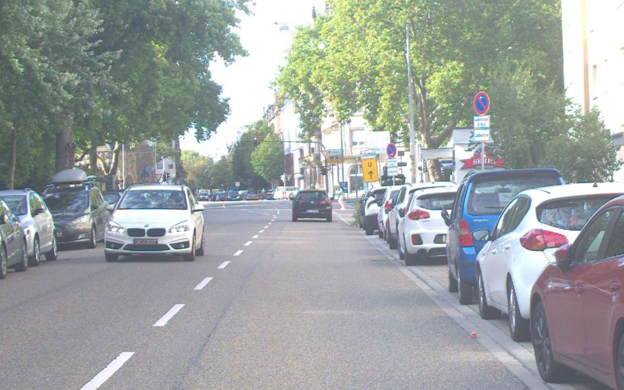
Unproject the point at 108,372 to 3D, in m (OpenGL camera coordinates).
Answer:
(-1.68, -1.46, -13.26)

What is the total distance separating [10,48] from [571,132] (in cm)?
2724

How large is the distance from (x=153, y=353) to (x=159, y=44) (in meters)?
52.9

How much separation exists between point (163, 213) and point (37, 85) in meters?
13.3

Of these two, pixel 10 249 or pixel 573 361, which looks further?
pixel 10 249

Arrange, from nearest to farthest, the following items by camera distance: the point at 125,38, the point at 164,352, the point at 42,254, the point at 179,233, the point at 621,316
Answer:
the point at 621,316 < the point at 164,352 < the point at 42,254 < the point at 179,233 < the point at 125,38

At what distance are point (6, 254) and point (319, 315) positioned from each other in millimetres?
9540

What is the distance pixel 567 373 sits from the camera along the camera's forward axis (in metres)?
12.0

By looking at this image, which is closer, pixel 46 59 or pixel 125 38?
pixel 46 59

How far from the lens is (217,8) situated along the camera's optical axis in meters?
66.2

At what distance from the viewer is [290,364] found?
14.0m

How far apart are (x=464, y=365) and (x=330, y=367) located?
1.15 m

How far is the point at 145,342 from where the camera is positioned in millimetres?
15733

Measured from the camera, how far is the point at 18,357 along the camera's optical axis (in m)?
14.4

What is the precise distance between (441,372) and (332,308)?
270 inches

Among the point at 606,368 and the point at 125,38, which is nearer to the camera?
the point at 606,368

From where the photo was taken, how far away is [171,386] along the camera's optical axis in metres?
12.4

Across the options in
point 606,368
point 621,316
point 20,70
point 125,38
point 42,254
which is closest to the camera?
point 621,316

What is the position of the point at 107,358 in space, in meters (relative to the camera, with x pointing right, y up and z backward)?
(-1.81, -1.44, -14.17)

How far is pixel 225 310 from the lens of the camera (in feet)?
64.6

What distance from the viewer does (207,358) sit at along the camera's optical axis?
14317 millimetres

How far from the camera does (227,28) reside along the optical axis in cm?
6652

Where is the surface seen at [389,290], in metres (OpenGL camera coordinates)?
(1.13, -1.37, -23.13)
